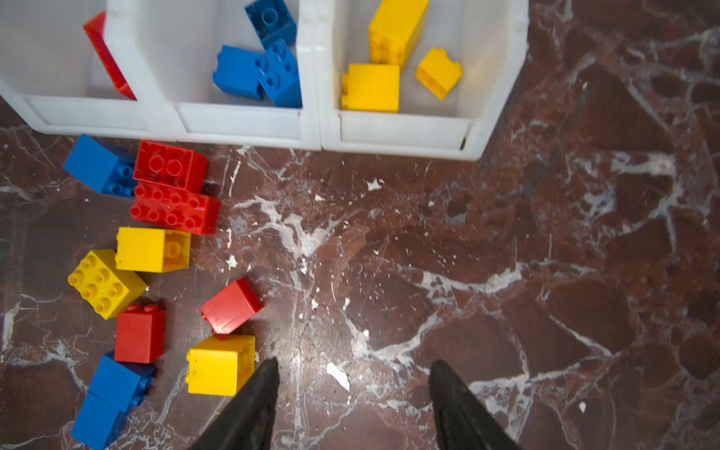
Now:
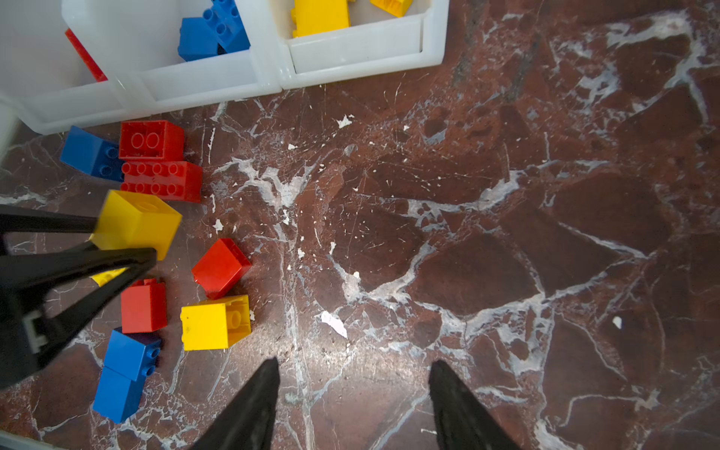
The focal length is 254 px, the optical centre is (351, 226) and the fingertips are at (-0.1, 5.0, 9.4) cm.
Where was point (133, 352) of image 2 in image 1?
[125, 382]
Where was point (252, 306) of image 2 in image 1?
[258, 348]
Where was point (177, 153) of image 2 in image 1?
[198, 183]
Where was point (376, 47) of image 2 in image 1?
[422, 137]
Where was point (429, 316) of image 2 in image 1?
[428, 381]
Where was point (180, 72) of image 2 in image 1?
[221, 113]
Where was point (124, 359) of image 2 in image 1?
[114, 388]
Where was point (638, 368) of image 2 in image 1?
[592, 446]
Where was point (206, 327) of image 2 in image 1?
[216, 373]
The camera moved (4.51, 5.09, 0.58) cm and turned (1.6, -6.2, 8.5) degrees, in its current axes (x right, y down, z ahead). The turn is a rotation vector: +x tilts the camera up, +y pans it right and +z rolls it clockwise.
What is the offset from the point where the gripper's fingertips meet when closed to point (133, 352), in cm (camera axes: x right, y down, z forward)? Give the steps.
In image 1: (125, 382)
Lens distortion: small
With the camera's turn undone = (125, 382) rotated by (-1.6, 6.2, -8.5) degrees = (190, 407)
Parallax in x = 190 - 133 = 57 px
Pixels from centre = 190 - 351 = -161 px
Depth = (focal length * move right - pixels from centre * move ahead) / parallax = (254 * 4.51 - (-161) * 0.58) / 57 = (1145.54 - (-93.38)) / 57 = 1238.92 / 57 = 21.7 cm
Right of the camera: about -18.7 cm
Down from the camera: about 10.2 cm
Offset = (right, down, depth) - fingertips = (-18.7, 10.2, 21.7) - (-0.1, 5.0, 9.4) = (-18.6, 5.2, 12.3) cm
Would closing now pinch that exact spot? no
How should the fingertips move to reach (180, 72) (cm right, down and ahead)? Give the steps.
In image 1: (221, 113)
Lens distortion: small
With the camera's turn undone = (221, 113) rotated by (-1.6, 6.2, -8.5) degrees = (242, 144)
Parallax in y = 144 - 72 = 72 px
Pixels from centre = 144 - 226 = -82 px
Depth = (focal length * move down - pixels from centre * move ahead) / parallax = (254 * 5.09 - (-82) * 0.58) / 72 = (1292.86 - (-47.56)) / 72 = 1340.42 / 72 = 18.6 cm
Right of the camera: about -12.5 cm
Down from the camera: about -10.6 cm
Offset = (right, down, depth) - fingertips = (-12.5, -10.6, 18.6) - (-0.1, 5.0, 9.4) = (-12.4, -15.6, 9.2) cm
Would closing now pinch that exact spot? no
